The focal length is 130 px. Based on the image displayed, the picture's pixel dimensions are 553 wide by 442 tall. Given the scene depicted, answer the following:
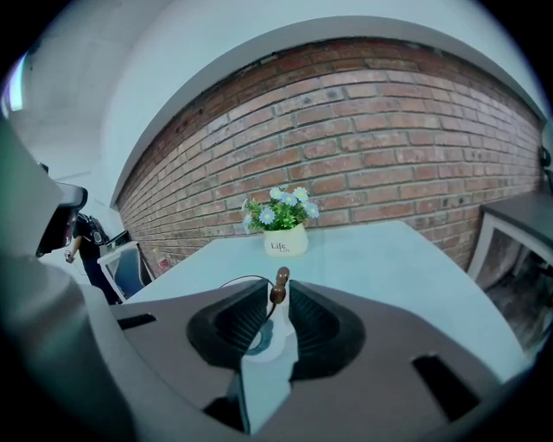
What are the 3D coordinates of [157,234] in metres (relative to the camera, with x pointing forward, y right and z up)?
(0.889, -1.029, -0.134)

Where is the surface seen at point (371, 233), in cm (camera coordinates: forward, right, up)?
(34.3, 28.5, -4.4)

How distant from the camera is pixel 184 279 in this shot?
0.333 metres

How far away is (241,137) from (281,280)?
1.679 feet

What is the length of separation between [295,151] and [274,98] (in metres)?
0.213

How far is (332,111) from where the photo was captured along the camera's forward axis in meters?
0.324

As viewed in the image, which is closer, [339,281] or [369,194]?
[339,281]

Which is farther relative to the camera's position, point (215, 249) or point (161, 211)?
point (161, 211)

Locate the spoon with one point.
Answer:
(280, 282)

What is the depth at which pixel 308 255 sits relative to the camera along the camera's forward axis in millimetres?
328

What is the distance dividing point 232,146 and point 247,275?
470 mm

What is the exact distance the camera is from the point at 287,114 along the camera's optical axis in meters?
0.368

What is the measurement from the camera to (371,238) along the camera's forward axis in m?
0.319

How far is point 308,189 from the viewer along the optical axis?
16.88 inches

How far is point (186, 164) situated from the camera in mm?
561

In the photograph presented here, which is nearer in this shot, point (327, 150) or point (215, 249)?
point (327, 150)

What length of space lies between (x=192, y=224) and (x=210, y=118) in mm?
554

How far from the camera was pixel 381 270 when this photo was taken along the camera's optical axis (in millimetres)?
211
